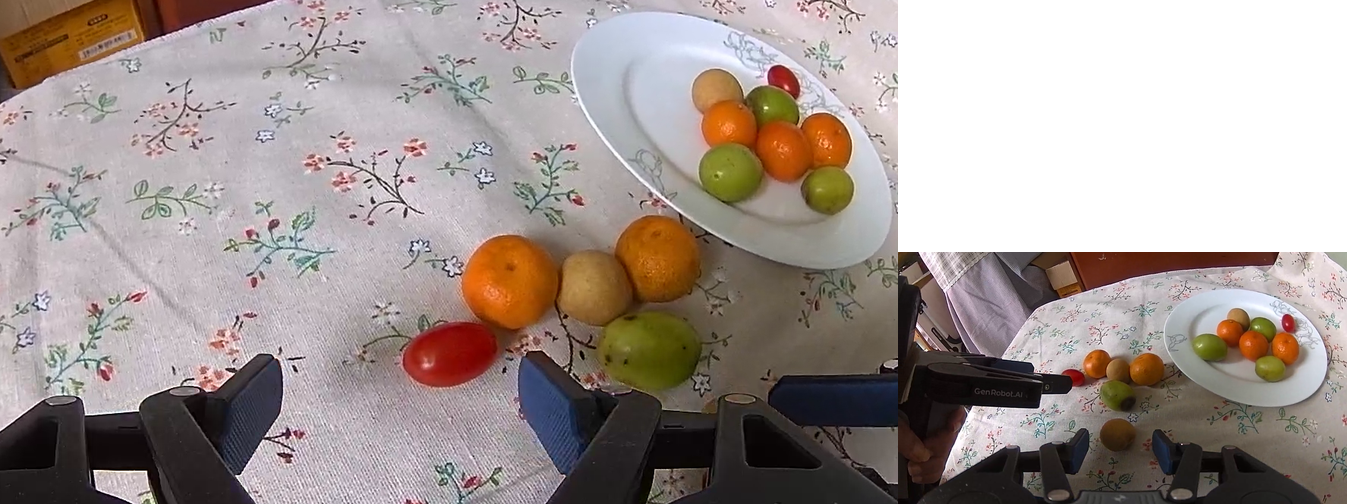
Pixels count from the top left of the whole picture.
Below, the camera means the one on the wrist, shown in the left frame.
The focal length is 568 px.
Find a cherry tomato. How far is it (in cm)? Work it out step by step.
Pixel: (447, 354)
Opposite edges: (404, 370), (496, 338)
Size in pixels = sqrt((496 - 404)^2 + (370 - 338)^2) = 97 px
True size ≈ 3.2 cm
Depth = focal length * true size / size in pixels = 568 * 3.2 / 97 = 18.7 cm
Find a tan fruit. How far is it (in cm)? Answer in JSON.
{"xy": [594, 287], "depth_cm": 18.6}
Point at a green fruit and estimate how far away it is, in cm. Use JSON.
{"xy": [648, 349], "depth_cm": 17.0}
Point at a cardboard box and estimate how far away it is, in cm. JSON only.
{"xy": [51, 0], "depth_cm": 35.9}
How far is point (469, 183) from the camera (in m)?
0.241
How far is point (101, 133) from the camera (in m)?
0.263
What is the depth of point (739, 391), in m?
0.179
